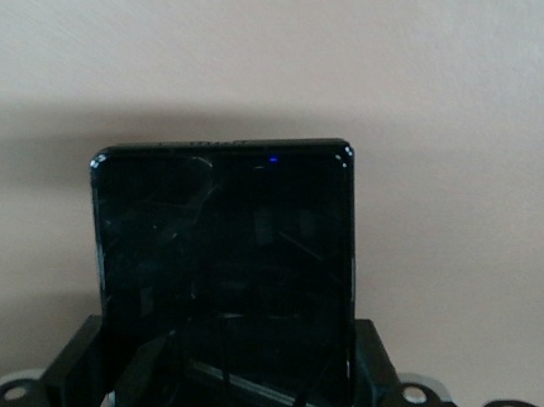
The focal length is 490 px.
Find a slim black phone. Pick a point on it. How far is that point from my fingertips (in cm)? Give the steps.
Where the fingertips would meet: at (230, 337), depth ≈ 16.4 cm
Slim black phone: at (227, 244), depth ≈ 12.9 cm
Forward = object depth - fingertip depth = 12.9 - 16.4 = -3.5 cm
Right of the fingertips ≈ 0.1 cm
Down from the fingertips ≈ -3.8 cm
Straight-line distance = sqrt(forward^2 + right^2 + down^2) = sqrt((-3.5)^2 + 0.1^2 + (-3.8)^2) = 5.2 cm
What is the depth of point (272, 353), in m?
0.133
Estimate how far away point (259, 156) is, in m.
0.124
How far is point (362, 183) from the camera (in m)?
0.210
